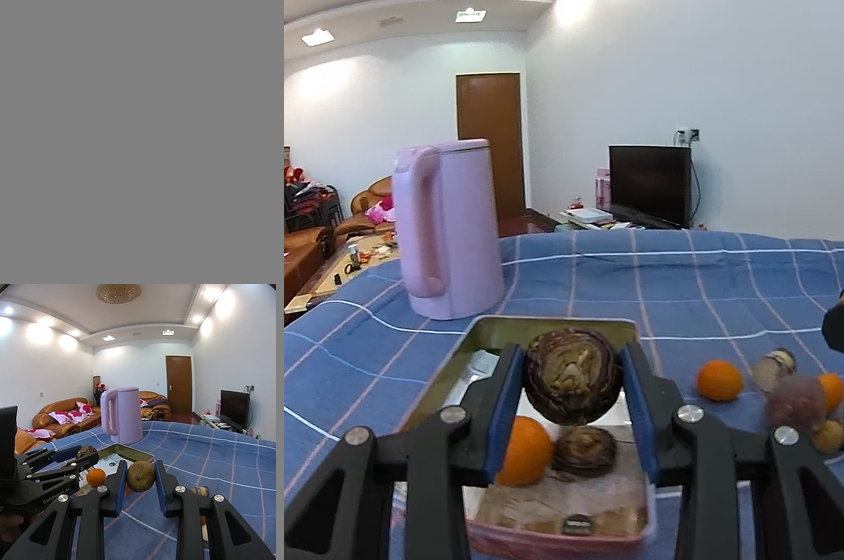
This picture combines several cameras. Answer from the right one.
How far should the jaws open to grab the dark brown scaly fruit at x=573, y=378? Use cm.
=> 3.5 cm
